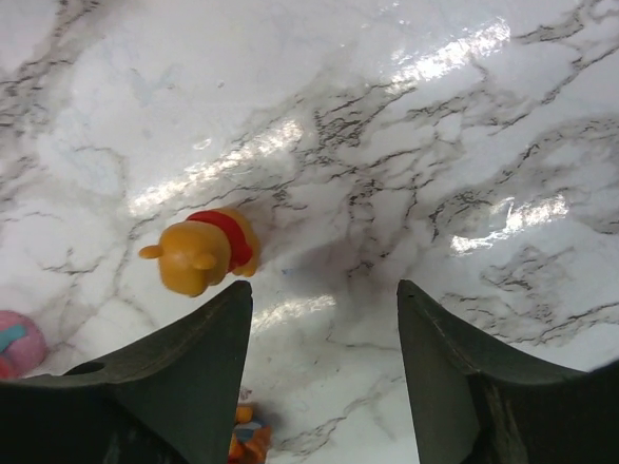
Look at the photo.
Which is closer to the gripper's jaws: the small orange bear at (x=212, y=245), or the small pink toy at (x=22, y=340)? The small orange bear.
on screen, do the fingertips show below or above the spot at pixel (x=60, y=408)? Above.
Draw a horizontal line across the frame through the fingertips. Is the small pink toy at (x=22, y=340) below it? Yes.
